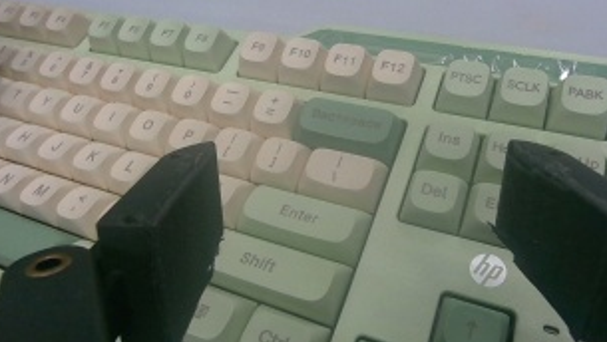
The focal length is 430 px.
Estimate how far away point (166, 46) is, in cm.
18.9
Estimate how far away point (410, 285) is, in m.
0.124
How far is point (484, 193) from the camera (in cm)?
12.9
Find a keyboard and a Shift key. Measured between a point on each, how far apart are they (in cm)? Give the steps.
Keyboard: at (373, 309), depth ≈ 12.2 cm
Shift key: at (299, 283), depth ≈ 12.3 cm
Gap across the image ≈ 2.2 cm
Depth gap = 12.3 - 12.2 = 0.1 cm
Distance = √(gap across the image² + depth gap²) = √(2.2² + 0.1²) = 2.2 cm
